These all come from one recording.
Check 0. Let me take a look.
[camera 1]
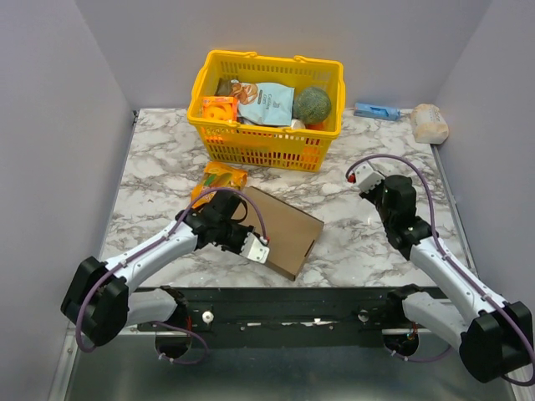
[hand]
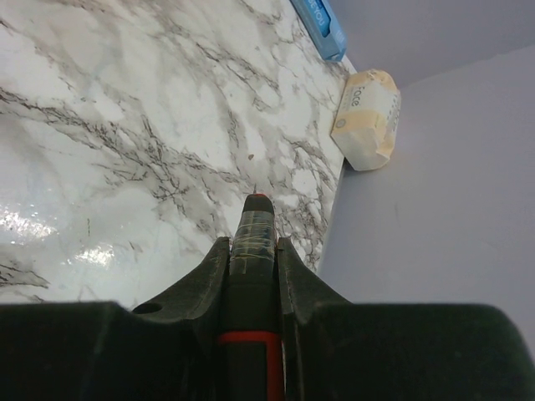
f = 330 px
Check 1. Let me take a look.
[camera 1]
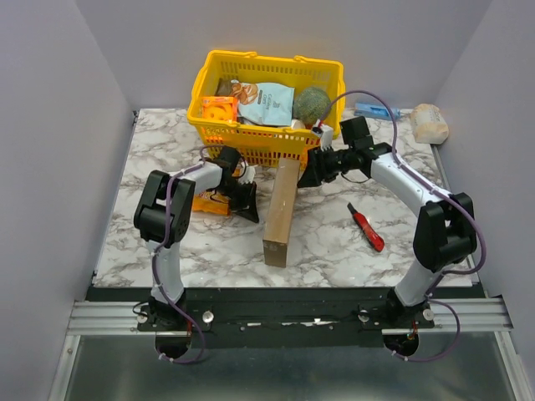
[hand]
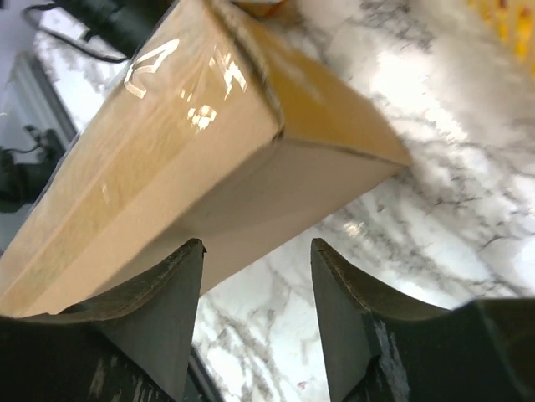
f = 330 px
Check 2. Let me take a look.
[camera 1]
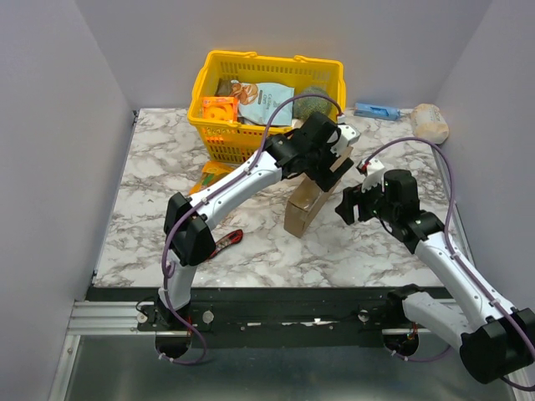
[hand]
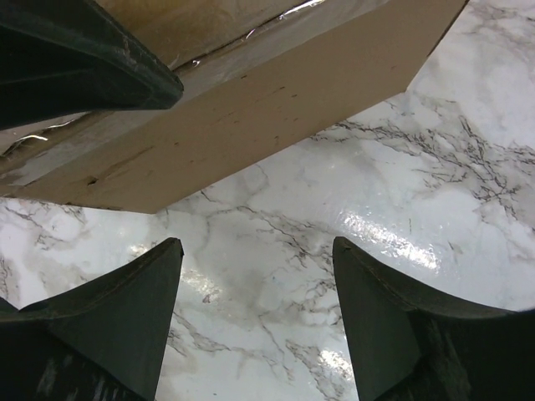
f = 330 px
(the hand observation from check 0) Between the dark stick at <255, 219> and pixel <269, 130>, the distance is 11.0 in.
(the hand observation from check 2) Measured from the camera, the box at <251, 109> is 7.6 in away.
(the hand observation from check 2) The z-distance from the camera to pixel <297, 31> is 5.4 in.
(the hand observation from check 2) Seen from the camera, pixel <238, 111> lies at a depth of 7.4 in.
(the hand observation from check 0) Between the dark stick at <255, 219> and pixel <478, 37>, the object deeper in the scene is pixel <478, 37>.
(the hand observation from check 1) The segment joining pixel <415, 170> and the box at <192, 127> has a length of 7.3 in.
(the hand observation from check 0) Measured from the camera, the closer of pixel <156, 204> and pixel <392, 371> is pixel <392, 371>.
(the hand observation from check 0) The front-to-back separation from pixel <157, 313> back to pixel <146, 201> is 8.2 in.
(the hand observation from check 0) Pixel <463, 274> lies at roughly 15.3 in from the camera.
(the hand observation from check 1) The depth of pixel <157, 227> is 5.3 in.
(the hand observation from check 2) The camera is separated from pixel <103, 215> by 12.5 in.
